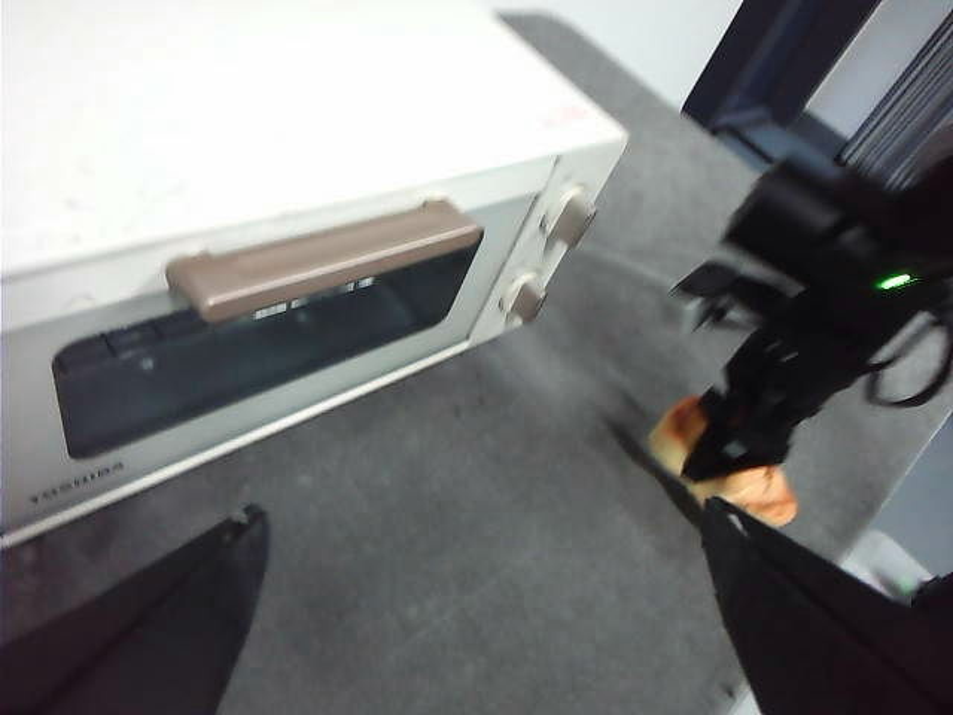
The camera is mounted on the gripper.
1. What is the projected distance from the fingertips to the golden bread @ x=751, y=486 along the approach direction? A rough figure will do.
11 inches
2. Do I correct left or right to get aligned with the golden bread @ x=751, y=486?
Right
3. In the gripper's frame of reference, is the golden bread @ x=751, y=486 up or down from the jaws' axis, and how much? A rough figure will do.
7 inches down
